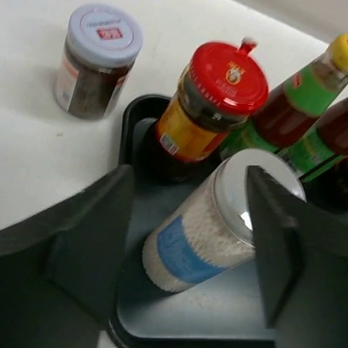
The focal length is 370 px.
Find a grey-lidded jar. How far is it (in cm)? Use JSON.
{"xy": [97, 59], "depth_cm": 29.2}
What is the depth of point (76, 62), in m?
0.301
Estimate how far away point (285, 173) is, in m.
0.229
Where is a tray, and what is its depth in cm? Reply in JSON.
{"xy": [188, 317], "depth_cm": 30.6}
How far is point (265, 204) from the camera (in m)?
0.099
